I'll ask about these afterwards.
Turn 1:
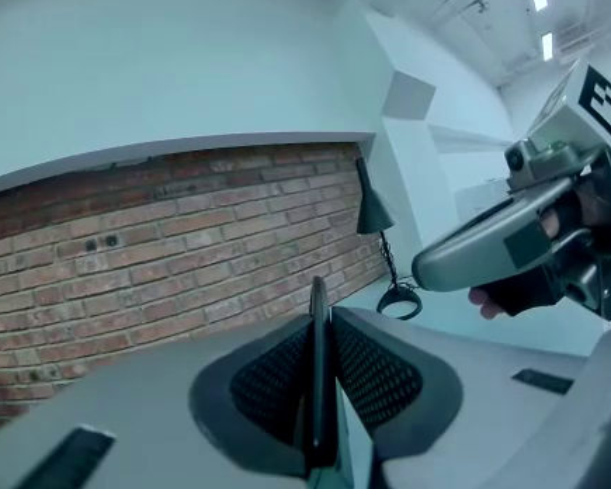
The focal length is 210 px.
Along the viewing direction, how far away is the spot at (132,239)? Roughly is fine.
21 inches

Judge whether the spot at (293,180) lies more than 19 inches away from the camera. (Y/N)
Y

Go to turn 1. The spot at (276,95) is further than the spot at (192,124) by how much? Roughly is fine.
5 inches

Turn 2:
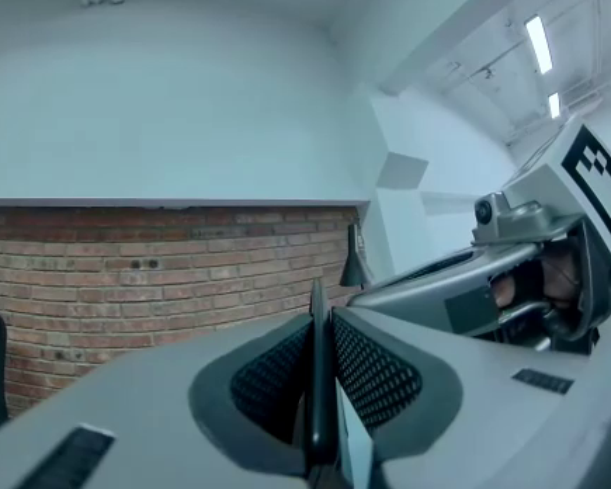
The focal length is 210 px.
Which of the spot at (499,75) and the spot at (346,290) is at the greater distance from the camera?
the spot at (499,75)

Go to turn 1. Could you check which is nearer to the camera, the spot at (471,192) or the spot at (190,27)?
the spot at (190,27)

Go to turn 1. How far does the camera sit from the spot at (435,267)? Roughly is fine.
4 inches

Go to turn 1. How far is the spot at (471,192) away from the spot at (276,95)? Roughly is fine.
51 inches

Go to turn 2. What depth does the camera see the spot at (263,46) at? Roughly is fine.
38 inches

